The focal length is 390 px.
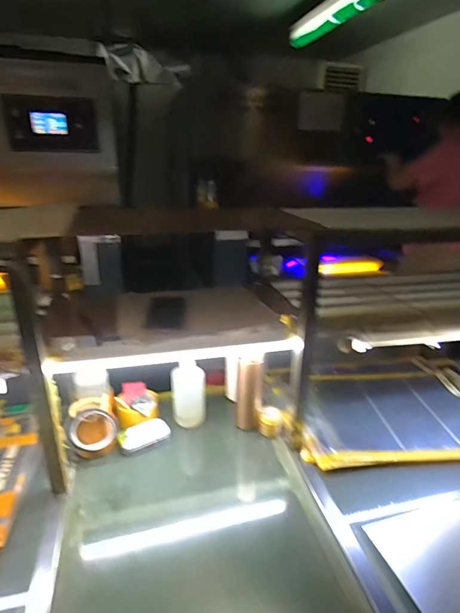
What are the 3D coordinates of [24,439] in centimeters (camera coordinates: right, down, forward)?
(-48.8, 31.5, 91.6)

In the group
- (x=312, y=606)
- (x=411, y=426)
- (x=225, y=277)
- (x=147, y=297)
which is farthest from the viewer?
(x=225, y=277)

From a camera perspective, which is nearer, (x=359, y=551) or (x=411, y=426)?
(x=359, y=551)

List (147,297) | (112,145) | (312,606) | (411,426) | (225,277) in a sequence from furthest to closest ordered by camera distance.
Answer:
(112,145) → (225,277) → (411,426) → (147,297) → (312,606)

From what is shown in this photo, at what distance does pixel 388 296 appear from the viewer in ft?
3.28

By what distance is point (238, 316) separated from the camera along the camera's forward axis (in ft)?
2.65

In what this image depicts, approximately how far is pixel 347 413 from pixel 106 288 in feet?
4.22

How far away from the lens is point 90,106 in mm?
2311

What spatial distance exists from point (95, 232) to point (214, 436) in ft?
4.99

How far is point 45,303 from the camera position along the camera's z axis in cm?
86.8

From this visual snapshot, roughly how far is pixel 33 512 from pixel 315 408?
2.227 ft

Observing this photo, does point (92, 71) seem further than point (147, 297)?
Yes

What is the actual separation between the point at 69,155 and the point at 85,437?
2.17 m

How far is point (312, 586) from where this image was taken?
0.66 m

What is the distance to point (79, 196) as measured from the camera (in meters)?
2.63

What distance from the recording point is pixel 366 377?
121.7 cm

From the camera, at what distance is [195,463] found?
40.73 inches

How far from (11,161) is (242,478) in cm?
244.3

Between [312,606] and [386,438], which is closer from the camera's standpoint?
[312,606]

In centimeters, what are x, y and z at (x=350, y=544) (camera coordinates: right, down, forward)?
(22.3, 43.8, 71.1)

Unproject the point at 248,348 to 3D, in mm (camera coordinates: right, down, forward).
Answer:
(43, 96, 891)

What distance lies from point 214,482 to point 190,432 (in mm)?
146

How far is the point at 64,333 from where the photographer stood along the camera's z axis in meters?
0.78
